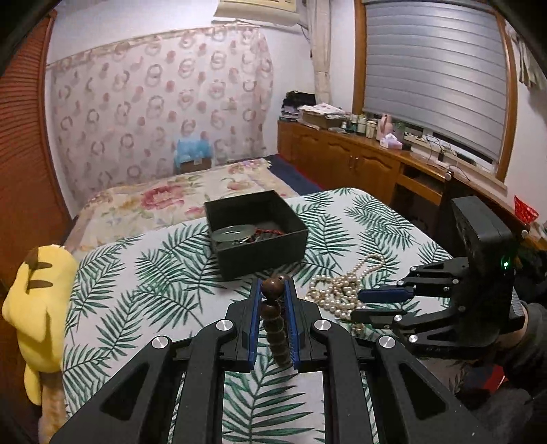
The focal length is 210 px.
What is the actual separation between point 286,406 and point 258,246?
0.622ft

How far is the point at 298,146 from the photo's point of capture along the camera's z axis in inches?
79.20

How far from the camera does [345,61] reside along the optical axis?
4.923ft

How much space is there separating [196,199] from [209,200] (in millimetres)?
75

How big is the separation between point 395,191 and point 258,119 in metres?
1.56

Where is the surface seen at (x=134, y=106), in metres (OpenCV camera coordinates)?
(-1.270, -1.156, 1.342)

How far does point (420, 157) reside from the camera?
116.8 centimetres

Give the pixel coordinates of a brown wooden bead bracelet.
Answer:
(273, 321)

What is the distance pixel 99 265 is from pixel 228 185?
973 millimetres

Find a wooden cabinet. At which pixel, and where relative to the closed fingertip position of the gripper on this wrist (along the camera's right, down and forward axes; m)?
(358, 163), offset (0.643, -0.554, 1.303)

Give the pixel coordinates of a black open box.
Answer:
[256, 232]

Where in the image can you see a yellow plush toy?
[37,300]

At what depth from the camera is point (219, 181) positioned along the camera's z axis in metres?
1.24

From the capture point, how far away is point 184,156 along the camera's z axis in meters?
1.80

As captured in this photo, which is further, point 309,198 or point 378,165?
point 378,165

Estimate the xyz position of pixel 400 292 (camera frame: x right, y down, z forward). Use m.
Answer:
(0.126, 0.060, 0.176)

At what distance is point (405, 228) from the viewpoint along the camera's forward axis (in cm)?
39.3

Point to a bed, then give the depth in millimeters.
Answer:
[164, 198], 1060 millimeters

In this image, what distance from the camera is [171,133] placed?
5.576ft

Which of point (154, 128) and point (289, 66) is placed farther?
point (289, 66)

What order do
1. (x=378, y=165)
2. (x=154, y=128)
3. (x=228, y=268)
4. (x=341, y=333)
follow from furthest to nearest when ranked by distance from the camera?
1. (x=154, y=128)
2. (x=378, y=165)
3. (x=228, y=268)
4. (x=341, y=333)

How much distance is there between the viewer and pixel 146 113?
1449 mm
